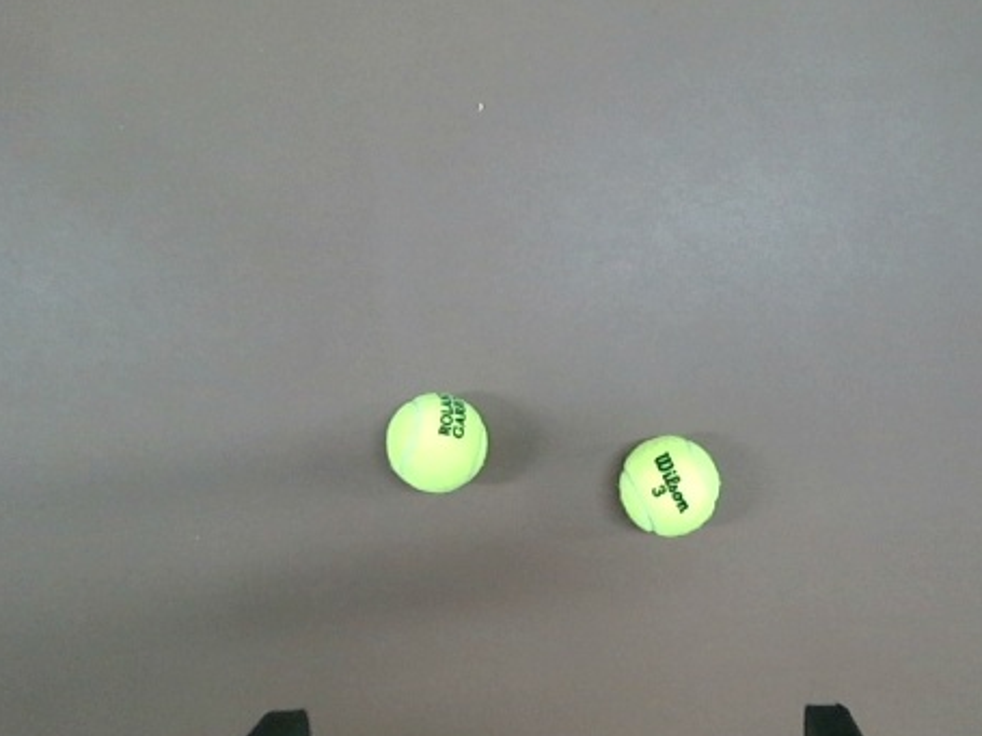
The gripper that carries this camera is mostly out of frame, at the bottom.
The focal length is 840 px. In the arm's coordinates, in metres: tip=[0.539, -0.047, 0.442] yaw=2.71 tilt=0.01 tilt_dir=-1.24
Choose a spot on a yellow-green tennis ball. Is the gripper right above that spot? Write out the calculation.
Yellow-green tennis ball: pixel (439, 437)
Spot straight below the gripper: (595, 432)
Gap right in the picture ≈ -0.100 m
Gap up in the picture ≈ 0.007 m
Picture right, in the arm's axes = (cos(yaw), sin(yaw)) = (cos(2.71), sin(2.71)) = (-0.908, 0.418)
Picture up, in the arm's axes = (-sin(yaw), cos(yaw)) = (-0.418, -0.908)
Move = gap right * picture right + gap up * picture up = -0.100 * (-0.908, 0.418) + 0.007 * (-0.418, -0.908) = (0.088, -0.048) m
New position = tip + move = (0.539, -0.047) + (0.088, -0.048) = (0.627, -0.095) m
Length of the move = sqrt(0.088^2 + (-0.048)^2) = 0.100 m
Lined up (within 0.02 m)? 0.100 >= 0.02, so no
